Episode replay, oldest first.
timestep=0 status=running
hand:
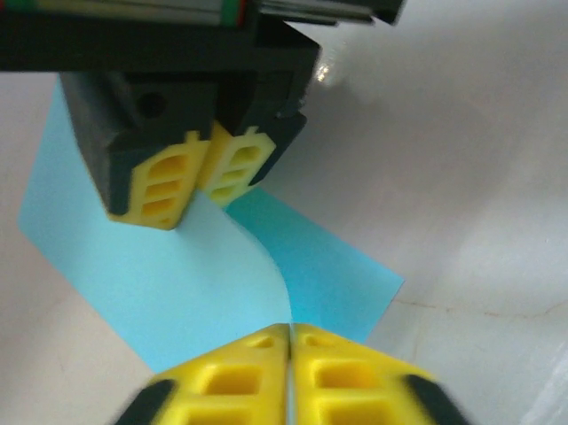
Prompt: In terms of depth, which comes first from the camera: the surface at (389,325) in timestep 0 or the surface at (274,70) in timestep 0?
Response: the surface at (274,70) in timestep 0

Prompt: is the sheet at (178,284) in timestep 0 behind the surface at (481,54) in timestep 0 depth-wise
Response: yes

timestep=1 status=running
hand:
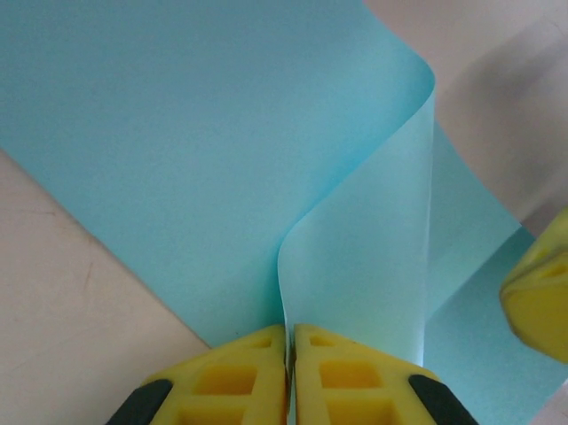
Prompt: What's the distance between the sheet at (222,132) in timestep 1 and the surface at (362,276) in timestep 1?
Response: about 5.6 cm

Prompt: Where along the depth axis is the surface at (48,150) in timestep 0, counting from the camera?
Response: about 21.7 cm

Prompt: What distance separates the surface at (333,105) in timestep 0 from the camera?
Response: about 15.5 cm

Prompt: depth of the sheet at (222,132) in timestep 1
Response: about 8.9 cm

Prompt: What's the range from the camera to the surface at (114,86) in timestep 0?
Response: about 7.5 cm

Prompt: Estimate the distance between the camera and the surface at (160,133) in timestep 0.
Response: about 7.9 cm

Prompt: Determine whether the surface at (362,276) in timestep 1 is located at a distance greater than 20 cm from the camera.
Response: no

